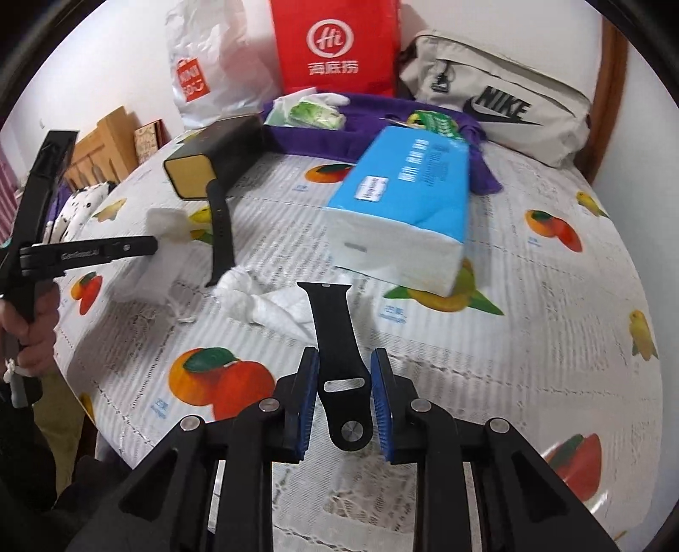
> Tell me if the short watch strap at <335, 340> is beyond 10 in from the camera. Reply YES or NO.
NO
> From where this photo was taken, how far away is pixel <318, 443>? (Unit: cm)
Approximately 12.4 cm.
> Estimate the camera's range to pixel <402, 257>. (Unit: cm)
It's about 16.2 cm away.
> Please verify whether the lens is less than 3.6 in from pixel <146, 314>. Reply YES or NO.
NO
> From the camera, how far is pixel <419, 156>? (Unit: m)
I'd say 0.181 m.
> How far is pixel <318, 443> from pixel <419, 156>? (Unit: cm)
~21.0 cm
